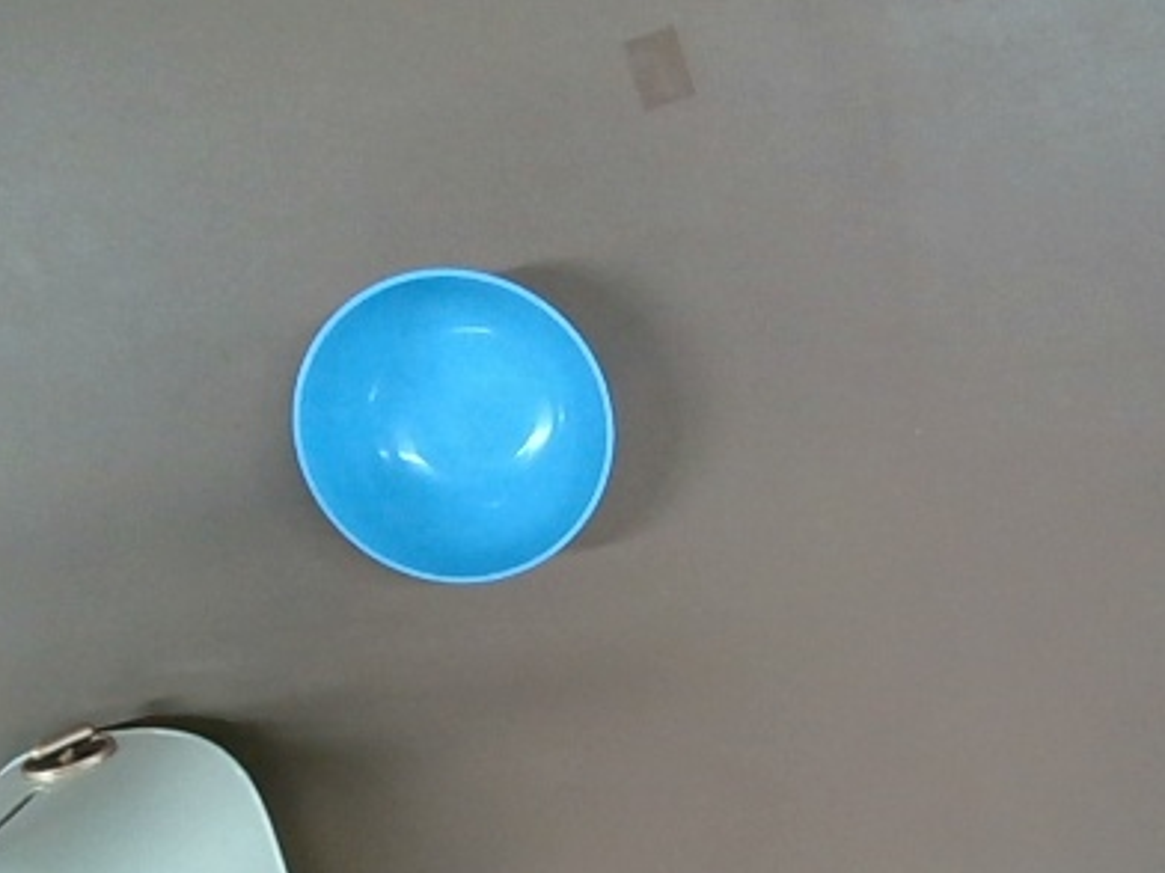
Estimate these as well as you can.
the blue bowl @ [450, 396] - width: 133 mm
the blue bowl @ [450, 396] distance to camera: 523 mm
